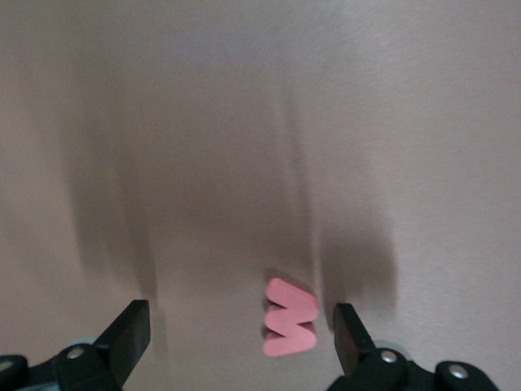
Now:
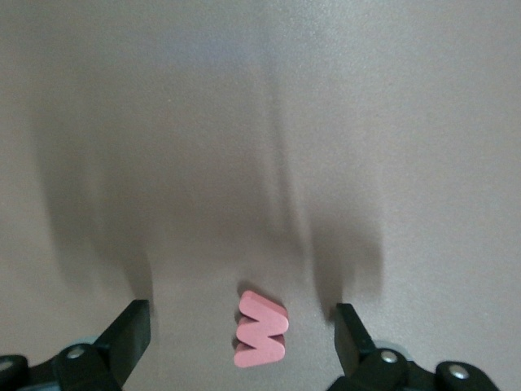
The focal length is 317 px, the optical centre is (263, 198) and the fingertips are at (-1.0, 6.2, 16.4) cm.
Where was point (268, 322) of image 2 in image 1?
[297, 309]
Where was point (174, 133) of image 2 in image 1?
[194, 130]
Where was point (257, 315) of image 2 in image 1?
[285, 302]
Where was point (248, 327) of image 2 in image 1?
[277, 314]
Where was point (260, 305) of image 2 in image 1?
[287, 292]
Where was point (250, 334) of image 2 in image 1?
[278, 321]
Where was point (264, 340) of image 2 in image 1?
[293, 328]
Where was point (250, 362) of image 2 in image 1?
[280, 351]
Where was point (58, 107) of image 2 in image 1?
[84, 109]
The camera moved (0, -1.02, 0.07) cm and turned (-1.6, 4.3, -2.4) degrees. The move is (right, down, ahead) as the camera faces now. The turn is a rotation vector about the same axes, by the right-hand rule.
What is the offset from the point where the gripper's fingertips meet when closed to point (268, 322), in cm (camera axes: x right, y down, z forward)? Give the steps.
Same point in image 1: (297, 309)
Lens distortion: small
With the camera's turn undone = (297, 309) rotated by (1.6, -4.3, 2.4) degrees = (268, 299)
Disparity in y = 299 - 322 = -23 px
Pixels from centre = 299 - 198 = 101 px
Depth = (focal length * move down - pixels from centre * move ahead) / disparity = (317 * (-1.02) - 101 * 0.07) / (-23) = (-323.34 - 7.07) / (-23) = -330.41 / (-23) = 14.4 cm
Right of the camera = (x - centre x) * depth / focal length = (268 - 263) * 14.4 / 317 = 0.2 cm
Down from the camera = (y - centre y) * depth / focal length = (322 - 198) * 14.4 / 317 = 5.6 cm
Offset = (right, down, depth) - fingertips = (0.2, 5.6, 14.4) - (-1.0, 6.2, 16.4) = (1.2, -0.6, -2.0) cm
Between the fingers? yes
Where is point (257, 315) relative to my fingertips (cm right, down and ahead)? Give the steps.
Same point in image 1: (285, 302)
Lens distortion: small
With the camera's turn undone = (285, 302) rotated by (1.6, -4.3, 2.4) degrees = (257, 292)
Disparity in y = 292 - 315 = -23 px
Pixels from centre = 292 - 198 = 94 px
Depth = (focal length * move down - pixels from centre * move ahead) / disparity = (317 * (-1.02) - 94 * 0.07) / (-23) = (-323.34 - 6.58) / (-23) = -329.92 / (-23) = 14.3 cm
Right of the camera = (x - centre x) * depth / focal length = (257 - 263) * 14.3 / 317 = -0.3 cm
Down from the camera = (y - centre y) * depth / focal length = (315 - 198) * 14.3 / 317 = 5.3 cm
Offset = (right, down, depth) - fingertips = (-0.3, 5.3, 14.3) - (-1.0, 6.2, 16.4) = (0.7, -0.9, -2.1) cm
Between the fingers? maybe
